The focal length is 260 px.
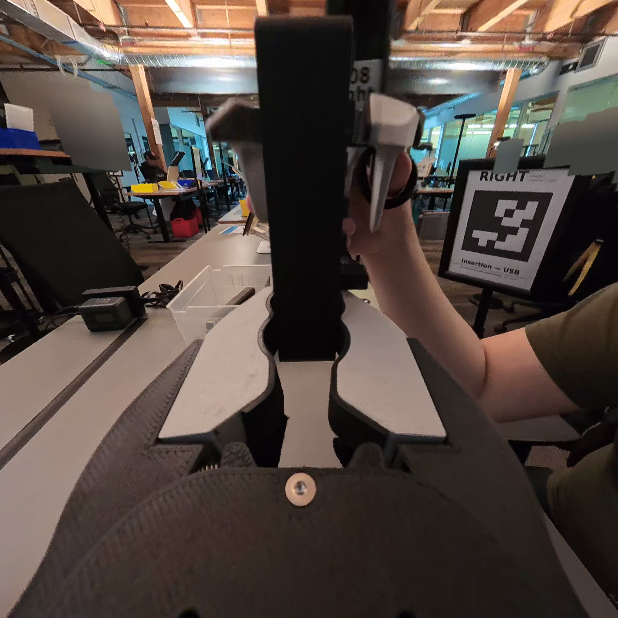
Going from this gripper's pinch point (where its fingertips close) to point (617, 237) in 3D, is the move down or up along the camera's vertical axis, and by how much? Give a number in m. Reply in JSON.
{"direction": "up", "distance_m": 0.332}

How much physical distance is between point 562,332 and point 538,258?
1.383ft

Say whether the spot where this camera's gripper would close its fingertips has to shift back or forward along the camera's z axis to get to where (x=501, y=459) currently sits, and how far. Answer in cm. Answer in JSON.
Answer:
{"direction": "back", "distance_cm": 8.6}

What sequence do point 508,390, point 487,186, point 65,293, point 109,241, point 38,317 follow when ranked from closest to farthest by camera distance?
point 508,390 < point 487,186 < point 65,293 < point 109,241 < point 38,317

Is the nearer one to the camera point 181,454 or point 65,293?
point 181,454

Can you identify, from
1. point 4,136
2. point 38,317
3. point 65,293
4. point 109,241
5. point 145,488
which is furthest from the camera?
point 38,317

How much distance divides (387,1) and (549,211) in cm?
60.5

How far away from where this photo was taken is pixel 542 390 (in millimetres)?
291

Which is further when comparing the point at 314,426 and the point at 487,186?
the point at 487,186

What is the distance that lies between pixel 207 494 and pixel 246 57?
20.655 feet

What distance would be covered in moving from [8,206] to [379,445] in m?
1.02

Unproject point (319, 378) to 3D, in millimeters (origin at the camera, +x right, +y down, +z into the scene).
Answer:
(17, 112, 420)

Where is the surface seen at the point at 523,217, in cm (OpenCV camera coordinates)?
(48.7, -20.8, 58.8)

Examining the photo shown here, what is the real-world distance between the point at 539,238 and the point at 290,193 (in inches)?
28.83

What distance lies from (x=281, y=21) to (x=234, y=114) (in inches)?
2.30

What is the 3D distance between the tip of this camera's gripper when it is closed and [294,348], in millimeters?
45

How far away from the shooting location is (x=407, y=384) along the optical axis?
0.08 meters

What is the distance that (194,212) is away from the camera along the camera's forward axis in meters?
4.56

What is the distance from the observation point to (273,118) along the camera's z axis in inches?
2.74

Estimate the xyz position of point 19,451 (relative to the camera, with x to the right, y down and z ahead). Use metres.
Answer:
(-0.349, 0.172, 0.312)

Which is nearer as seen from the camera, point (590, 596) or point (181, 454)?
point (181, 454)

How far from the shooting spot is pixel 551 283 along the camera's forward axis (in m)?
1.36

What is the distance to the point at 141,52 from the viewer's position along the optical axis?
14.196 ft

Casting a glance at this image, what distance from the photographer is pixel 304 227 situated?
8.4 cm

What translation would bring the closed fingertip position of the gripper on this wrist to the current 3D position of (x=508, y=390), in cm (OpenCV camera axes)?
(23.8, 10.6, 16.5)

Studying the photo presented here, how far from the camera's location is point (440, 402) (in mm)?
70

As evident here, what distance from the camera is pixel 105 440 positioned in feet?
0.20
